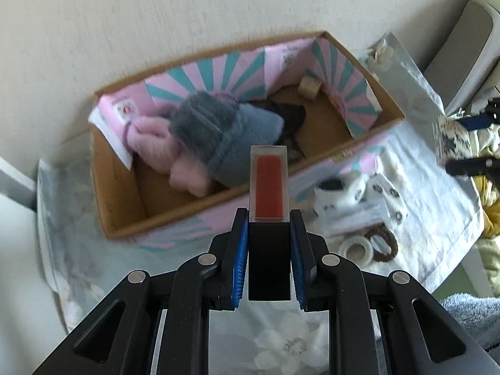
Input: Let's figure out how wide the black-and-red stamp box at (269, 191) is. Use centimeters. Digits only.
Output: 1.9
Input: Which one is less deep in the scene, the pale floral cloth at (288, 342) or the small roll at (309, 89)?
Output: pale floral cloth
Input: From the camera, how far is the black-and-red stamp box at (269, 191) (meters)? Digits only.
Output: 0.117
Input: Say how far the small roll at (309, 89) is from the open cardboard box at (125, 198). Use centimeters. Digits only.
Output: 28.1
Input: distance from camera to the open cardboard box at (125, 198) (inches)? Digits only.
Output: 8.4
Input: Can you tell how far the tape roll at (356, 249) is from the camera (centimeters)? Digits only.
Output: 25.5
